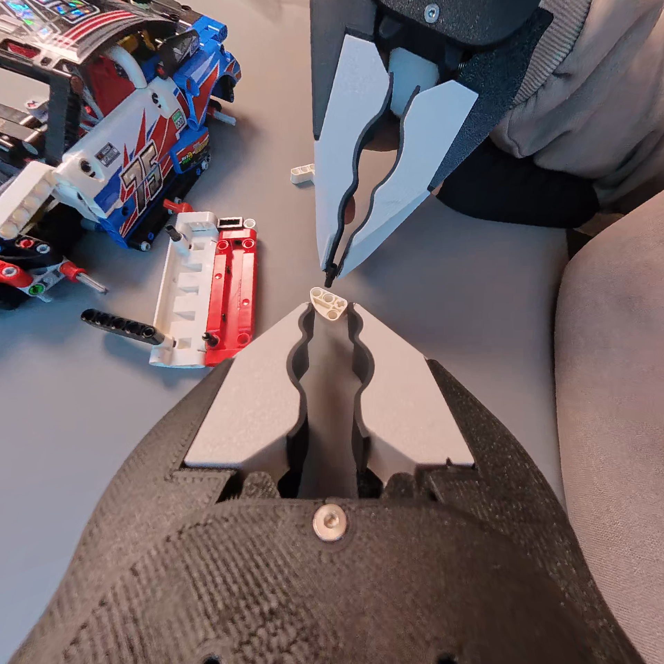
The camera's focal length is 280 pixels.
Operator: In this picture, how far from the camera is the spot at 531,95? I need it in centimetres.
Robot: 19.2 cm
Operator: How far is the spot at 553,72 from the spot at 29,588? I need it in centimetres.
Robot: 38.3 cm
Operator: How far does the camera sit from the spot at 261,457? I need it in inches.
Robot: 2.6 in
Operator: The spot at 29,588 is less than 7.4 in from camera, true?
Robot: yes
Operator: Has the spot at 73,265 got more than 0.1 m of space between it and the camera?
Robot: yes
